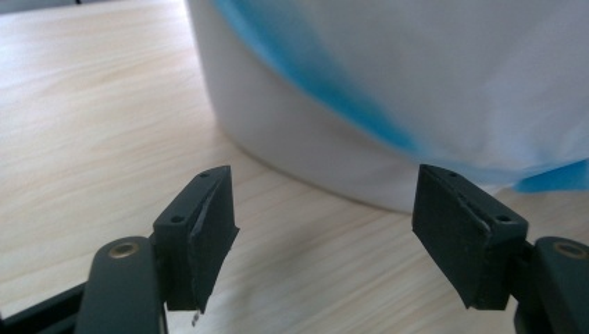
[request] Depth reading at the surface at (20, 259)? Give it in cm. Roughly is fine. Answer in JSON.
[reply] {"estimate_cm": 13}
[request] quick q: the surface at (207, 102) under 8 cm from the cam? Answer in JSON.
[reply] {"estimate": false}
[request] Which of the surface at (109, 298) or the surface at (378, 213) is the shorter distance from the camera? Answer in JSON.
[reply] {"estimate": "surface at (109, 298)"}
[request] Compute the depth of the surface at (452, 306) in camera coordinates. Give it in cm. Roughly is fine. Answer in JSON.
[reply] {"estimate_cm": 14}
